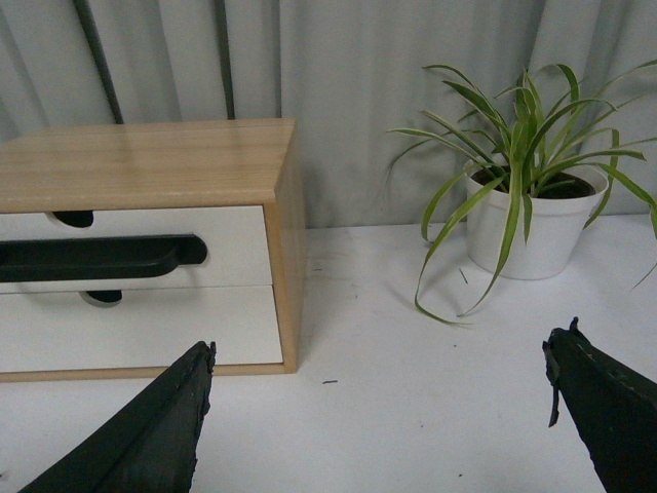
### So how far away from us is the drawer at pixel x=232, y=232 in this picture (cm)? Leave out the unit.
34.0

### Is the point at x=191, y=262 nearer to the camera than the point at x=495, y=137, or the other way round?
point at x=191, y=262

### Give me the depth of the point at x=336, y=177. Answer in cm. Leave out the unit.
66.1

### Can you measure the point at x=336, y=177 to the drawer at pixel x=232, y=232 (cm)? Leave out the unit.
34.9

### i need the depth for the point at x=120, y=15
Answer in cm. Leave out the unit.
51.2

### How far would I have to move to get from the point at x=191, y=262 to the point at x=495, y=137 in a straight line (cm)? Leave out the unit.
49.5

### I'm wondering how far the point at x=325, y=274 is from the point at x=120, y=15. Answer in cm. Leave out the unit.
42.9

